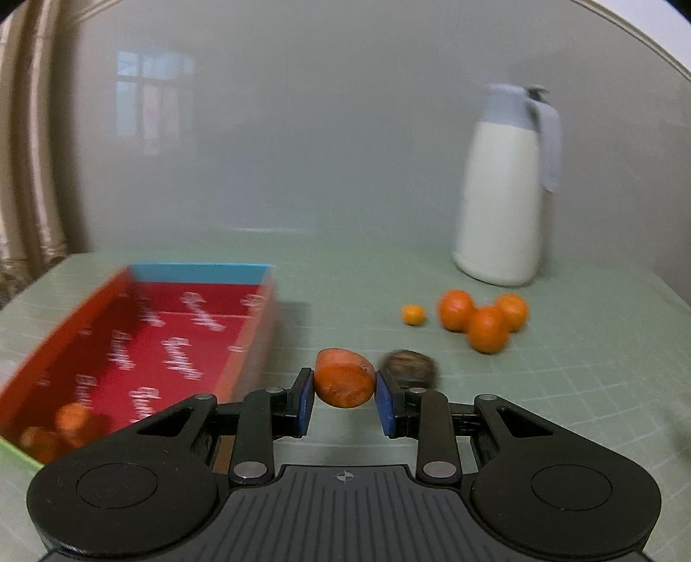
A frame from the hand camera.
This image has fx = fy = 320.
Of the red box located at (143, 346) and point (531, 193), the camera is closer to the red box located at (143, 346).
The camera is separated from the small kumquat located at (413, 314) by thirty centimetres.
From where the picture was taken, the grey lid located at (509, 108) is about thirty centimetres away.
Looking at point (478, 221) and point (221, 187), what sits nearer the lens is point (478, 221).
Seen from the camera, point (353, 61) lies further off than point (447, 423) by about twenty-nine centimetres.
